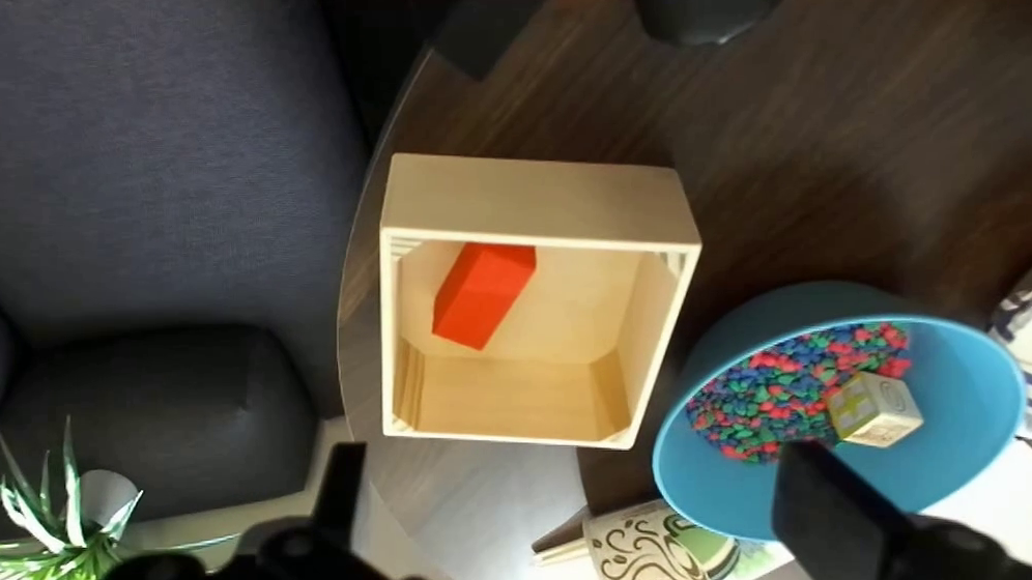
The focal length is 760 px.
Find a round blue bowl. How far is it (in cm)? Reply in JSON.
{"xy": [965, 378], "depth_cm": 38.9}
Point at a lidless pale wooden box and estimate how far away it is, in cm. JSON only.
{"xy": [555, 383], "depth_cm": 42.2}
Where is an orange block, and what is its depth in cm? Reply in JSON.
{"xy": [491, 271], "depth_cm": 35.9}
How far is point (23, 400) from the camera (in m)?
1.273
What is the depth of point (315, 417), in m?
1.441
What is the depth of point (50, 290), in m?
1.218
